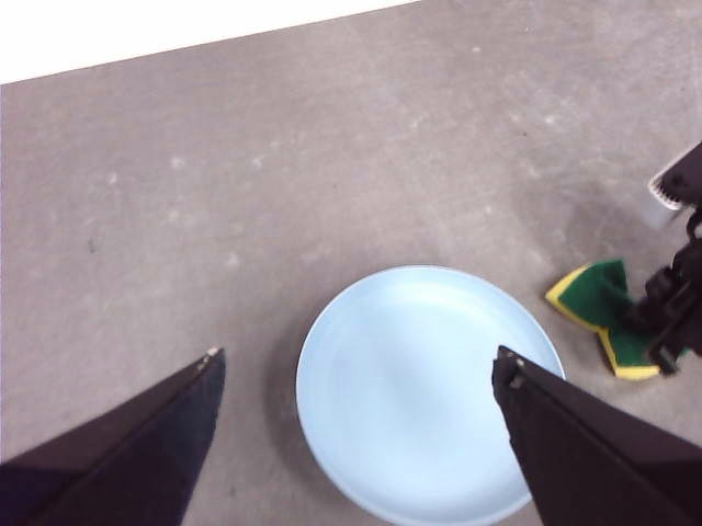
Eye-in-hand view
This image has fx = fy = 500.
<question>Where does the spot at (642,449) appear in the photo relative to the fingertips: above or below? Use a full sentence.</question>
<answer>The spot at (642,449) appears below the fingertips in the photo.</answer>
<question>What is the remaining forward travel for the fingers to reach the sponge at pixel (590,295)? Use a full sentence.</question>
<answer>The forward offset of the sponge at pixel (590,295) from the gripper's fingertips along the approach axis is 27.1 centimeters.</answer>
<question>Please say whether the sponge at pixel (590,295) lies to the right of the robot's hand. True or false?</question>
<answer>true</answer>
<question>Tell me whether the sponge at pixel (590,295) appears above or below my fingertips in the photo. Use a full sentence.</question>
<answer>In the photo, the sponge at pixel (590,295) is above the fingertips.</answer>
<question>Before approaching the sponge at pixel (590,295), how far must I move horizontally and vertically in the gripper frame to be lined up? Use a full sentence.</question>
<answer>To center the sponge at pixel (590,295) on the tool axis, the gripper moves 18.9 centimeters right and 9.7 centimeters down.</answer>
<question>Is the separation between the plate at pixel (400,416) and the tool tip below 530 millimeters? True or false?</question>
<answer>true</answer>
